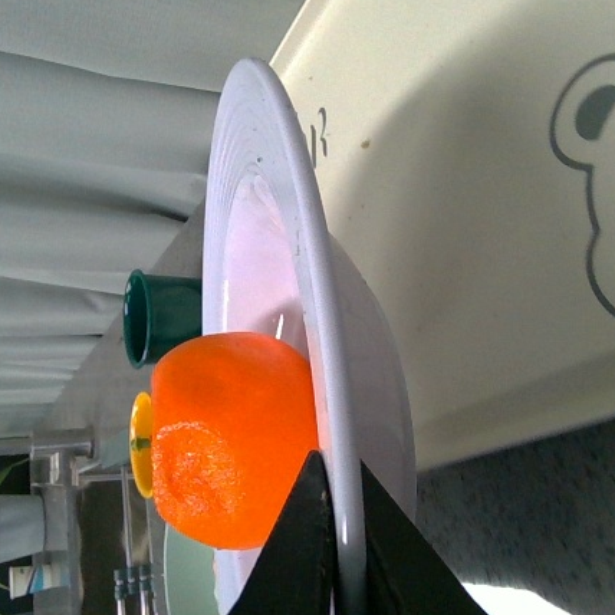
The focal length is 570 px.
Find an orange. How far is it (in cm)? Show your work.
Pixel: (232, 431)
Opposite edges: (171, 523), (273, 339)
Size in the image = √((273 - 171)² + (523 - 339)²) = 210 px
Real size ≈ 5.8 cm
Distance from the camera = focal length · real size / size in the image = 570 · 5.8 / 210 = 15.7 cm
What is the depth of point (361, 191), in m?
0.288
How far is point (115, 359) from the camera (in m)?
0.794
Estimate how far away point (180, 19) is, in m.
0.309
